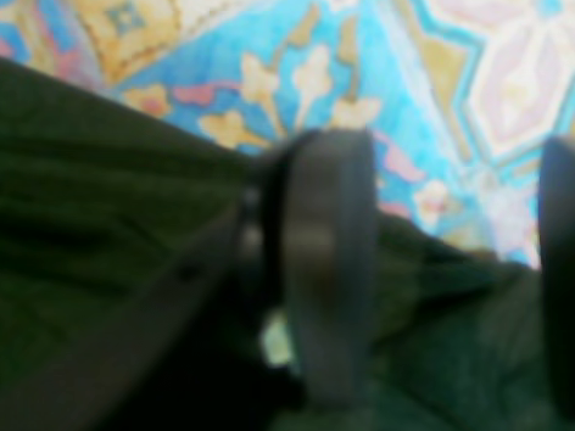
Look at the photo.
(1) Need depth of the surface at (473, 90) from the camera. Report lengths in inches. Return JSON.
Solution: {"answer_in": 7.6}
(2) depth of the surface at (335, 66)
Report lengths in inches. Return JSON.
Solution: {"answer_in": 8.0}
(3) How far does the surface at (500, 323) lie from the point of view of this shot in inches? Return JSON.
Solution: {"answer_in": 6.9}
